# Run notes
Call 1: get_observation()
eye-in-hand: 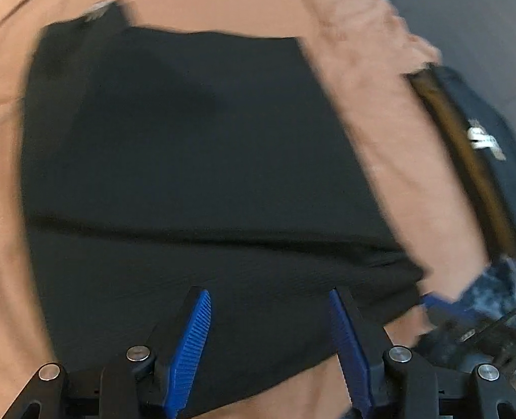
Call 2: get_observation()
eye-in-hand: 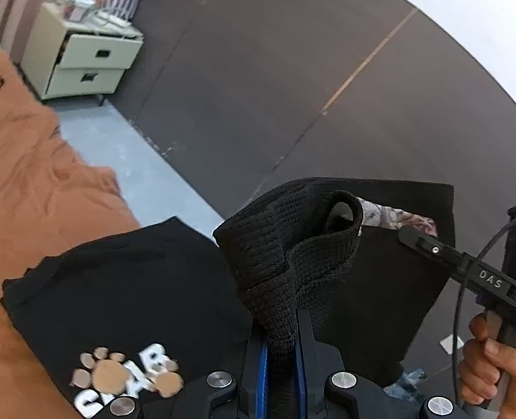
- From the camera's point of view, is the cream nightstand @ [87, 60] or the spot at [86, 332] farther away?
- It's the cream nightstand @ [87, 60].
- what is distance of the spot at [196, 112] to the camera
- Its depth is about 1230 millimeters.
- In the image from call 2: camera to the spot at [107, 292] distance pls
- The depth is 299 millimeters.
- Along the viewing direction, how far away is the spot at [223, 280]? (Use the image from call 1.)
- 187 millimeters or so.
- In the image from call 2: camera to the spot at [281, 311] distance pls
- 97 millimeters from the camera.
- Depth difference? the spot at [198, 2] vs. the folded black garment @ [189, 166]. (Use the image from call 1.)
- 128 millimeters.
